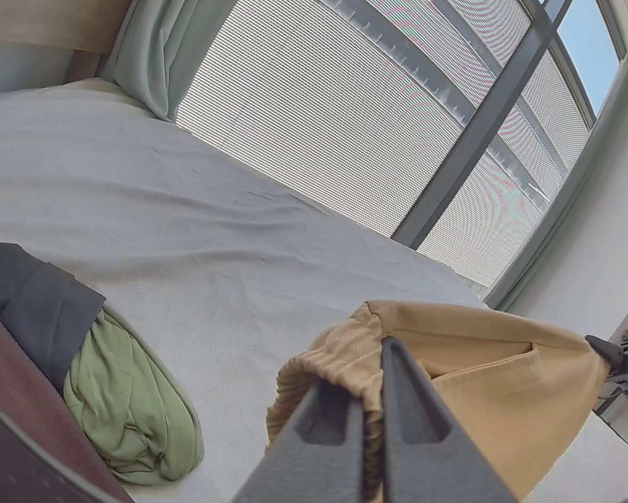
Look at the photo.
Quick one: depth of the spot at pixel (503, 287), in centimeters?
171 centimeters from the camera.

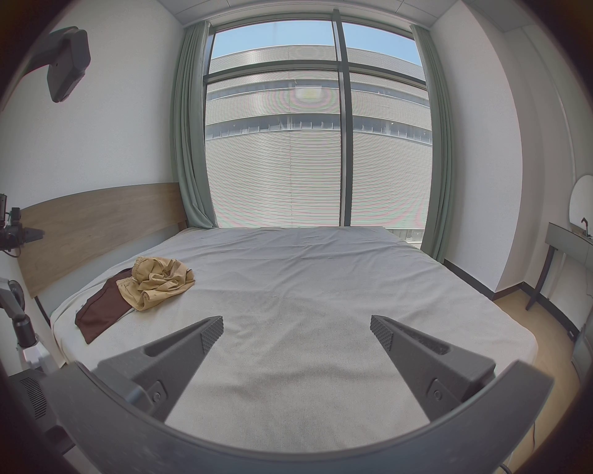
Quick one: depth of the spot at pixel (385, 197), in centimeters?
139 centimeters from the camera.

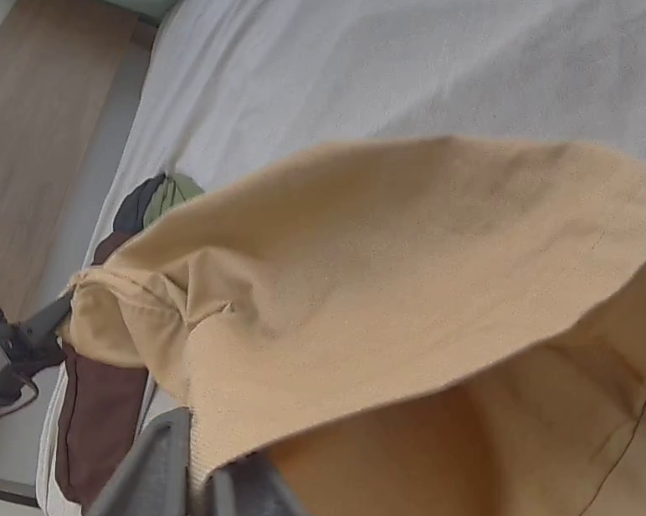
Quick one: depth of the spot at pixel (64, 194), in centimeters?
96 centimeters from the camera.

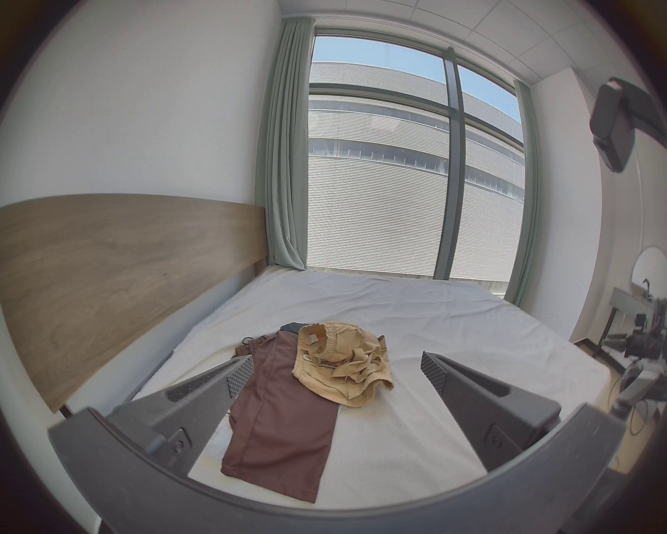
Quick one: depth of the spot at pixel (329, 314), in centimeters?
80 centimeters from the camera.

